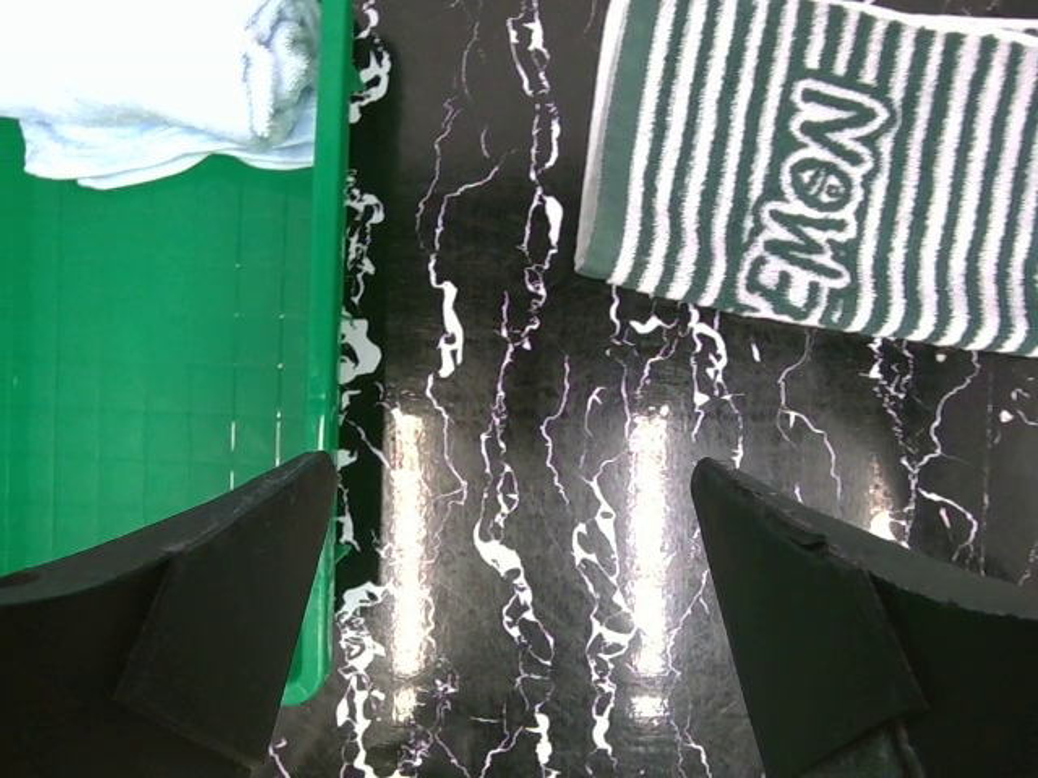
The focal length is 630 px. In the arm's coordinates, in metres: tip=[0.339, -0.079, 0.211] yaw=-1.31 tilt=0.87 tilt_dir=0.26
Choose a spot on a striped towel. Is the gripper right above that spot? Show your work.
Striped towel: at (813, 162)
Spot straight below the gripper: (518, 431)
Gap right in the image ≈ 0.158 m
Gap up in the image ≈ 0.147 m
Image right, in the arm's axes = (cos(yaw), sin(yaw)) = (cos(-1.31), sin(-1.31)) = (0.258, -0.966)
Image up, in the arm's axes = (-sin(yaw), cos(yaw)) = (0.966, 0.258)
Move = gap right × image right + gap up × image up = 0.158 × (0.258, -0.966) + 0.147 × (0.966, 0.258) = (0.183, -0.115) m
New position = tip + move = (0.339, -0.079) + (0.183, -0.115) = (0.522, -0.194) m
Distance to move = √(0.183² + (-0.115)²) = 0.216 m
Lined up (within 0.02 m)? 0.216 ≥ 0.02, so no
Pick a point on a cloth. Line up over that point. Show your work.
Cloth: at (124, 89)
Spot straight below the gripper: (518, 431)
Gap right in the image ≈ -0.183 m
Gap up in the image ≈ 0.160 m
Image right, in the arm's axes = (cos(yaw), sin(yaw)) = (cos(-1.31), sin(-1.31)) = (0.258, -0.966)
Image up, in the arm's axes = (-sin(yaw), cos(yaw)) = (0.966, 0.258)
Move = gap right × image right + gap up × image up = -0.183 × (0.258, -0.966) + 0.160 × (0.966, 0.258) = (0.107, 0.218) m
New position = tip + move = (0.339, -0.079) + (0.107, 0.218) = (0.446, 0.139) m
Distance to move = √(0.107² + 0.218²) = 0.243 m
Lined up before moving (within 0.02 m)? 0.243 ≥ 0.02, so no
